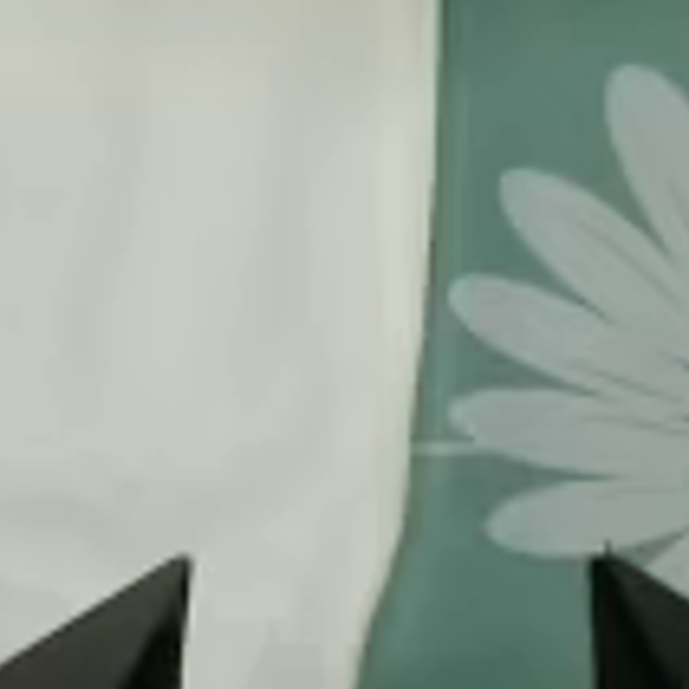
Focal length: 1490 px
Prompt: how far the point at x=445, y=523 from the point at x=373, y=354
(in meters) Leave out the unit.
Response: 0.034

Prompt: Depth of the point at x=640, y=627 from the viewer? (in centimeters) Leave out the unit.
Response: 17.1

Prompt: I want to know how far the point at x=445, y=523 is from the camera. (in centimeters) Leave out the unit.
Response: 25.9

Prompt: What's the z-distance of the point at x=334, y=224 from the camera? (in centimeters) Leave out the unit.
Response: 23.9

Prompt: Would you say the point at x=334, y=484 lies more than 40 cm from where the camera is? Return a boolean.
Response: False

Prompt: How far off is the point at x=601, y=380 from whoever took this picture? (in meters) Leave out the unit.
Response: 0.231

